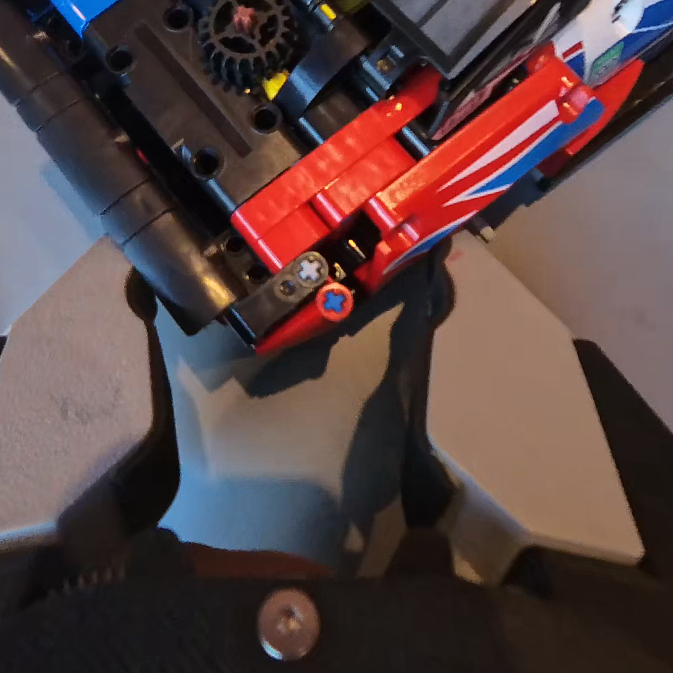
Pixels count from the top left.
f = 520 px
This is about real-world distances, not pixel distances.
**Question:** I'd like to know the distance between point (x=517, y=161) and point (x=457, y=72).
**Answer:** 2.5 cm

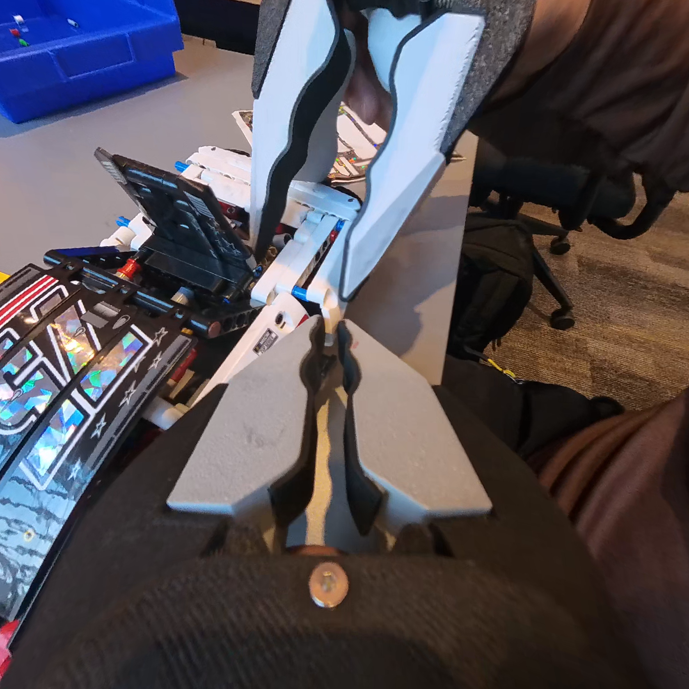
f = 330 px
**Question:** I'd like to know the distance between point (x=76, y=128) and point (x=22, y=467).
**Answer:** 37.5 cm

